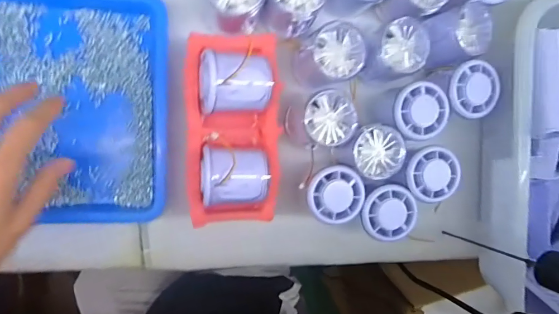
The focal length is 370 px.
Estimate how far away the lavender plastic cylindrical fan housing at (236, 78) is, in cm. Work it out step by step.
Opposite edges: (199, 81), (274, 81)
Actual size ≈ 7.0 cm
Size in the image = 274 - 199 = 75 px
Depth = focal length * actual size / size in the image = 370 * 7.0 / 75 = 34.5 cm
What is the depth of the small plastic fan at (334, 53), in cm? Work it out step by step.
Opposite edges: (293, 56), (366, 56)
Actual size ≈ 7.4 cm
Size in the image = 366 - 293 = 73 px
Depth = focal length * actual size / size in the image = 370 * 7.4 / 73 = 37.5 cm
